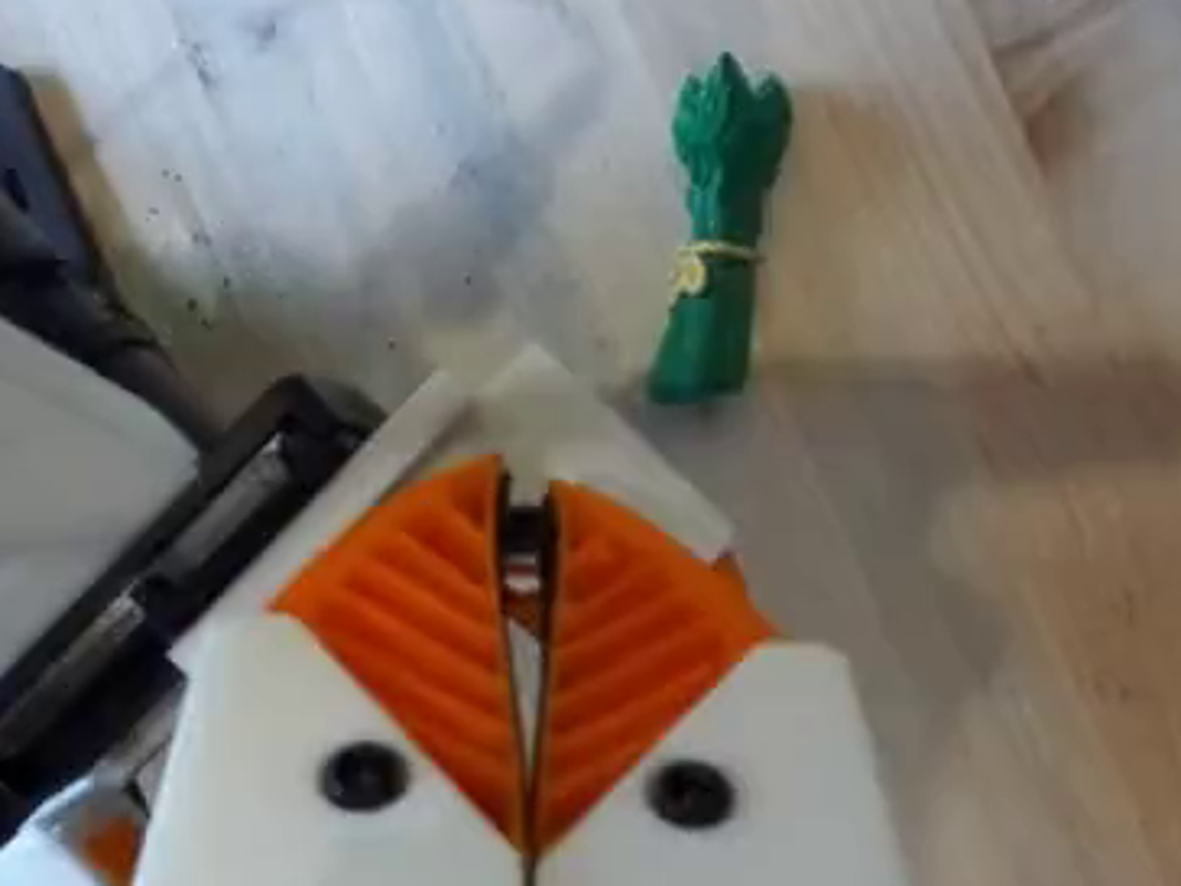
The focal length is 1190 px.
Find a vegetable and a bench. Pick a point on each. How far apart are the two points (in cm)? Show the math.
Vegetable: at (718, 228), depth ≈ 35.4 cm
Bench: at (1004, 553), depth ≈ 36.3 cm
Difference across the image ≈ 13.2 cm
Depth difference = 36.3 − 35.4 = 0.9 cm
Straight-line distance = √(difference across the image² + depth difference²) = √(13.2² + 0.9²) = 13.2 cm
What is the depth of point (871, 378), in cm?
36.8
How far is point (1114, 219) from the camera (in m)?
0.349
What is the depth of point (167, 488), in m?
0.211
